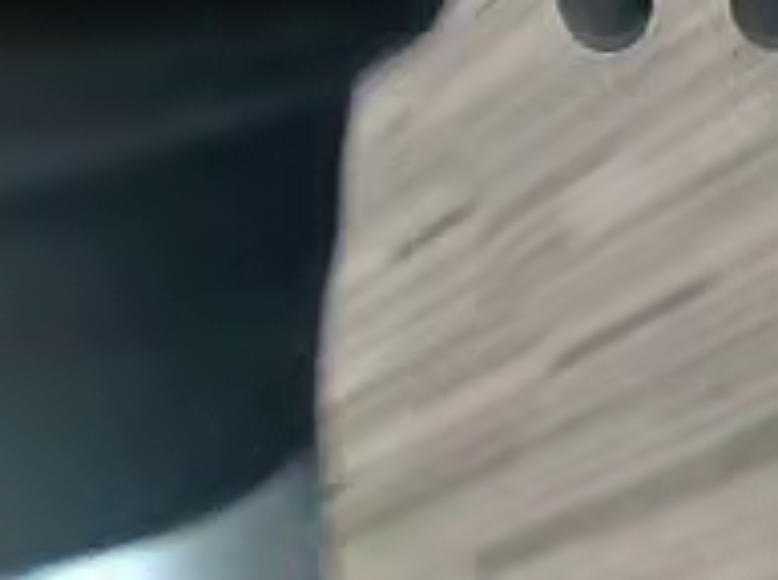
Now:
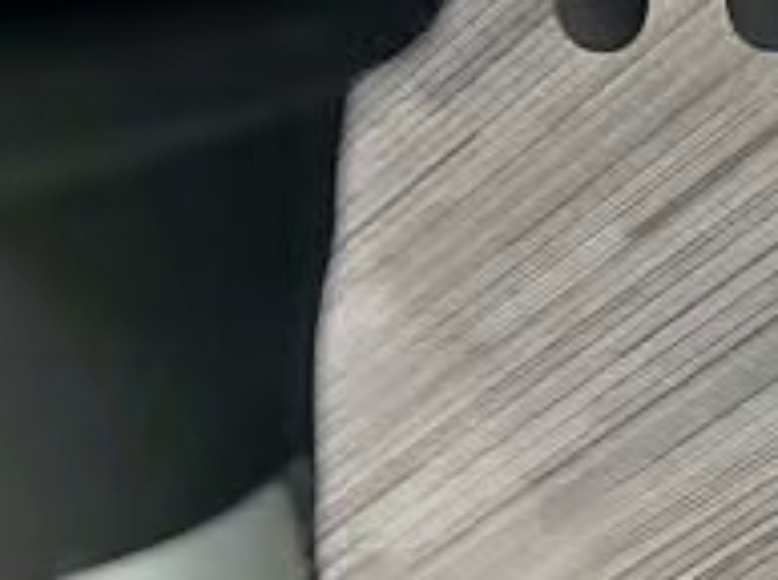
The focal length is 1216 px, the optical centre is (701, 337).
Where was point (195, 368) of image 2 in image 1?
on the gripper
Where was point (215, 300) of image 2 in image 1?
on the gripper
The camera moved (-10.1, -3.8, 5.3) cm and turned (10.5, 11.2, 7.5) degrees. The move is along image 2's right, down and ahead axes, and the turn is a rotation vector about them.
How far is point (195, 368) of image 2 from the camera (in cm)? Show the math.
Same point in image 1: it moves with the camera, so can't triangulate
Depth by eye ~ 6.5 cm
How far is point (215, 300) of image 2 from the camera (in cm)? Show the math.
Same point in image 1: it moves with the camera, so can't triangulate
Depth by eye ~ 6.5 cm
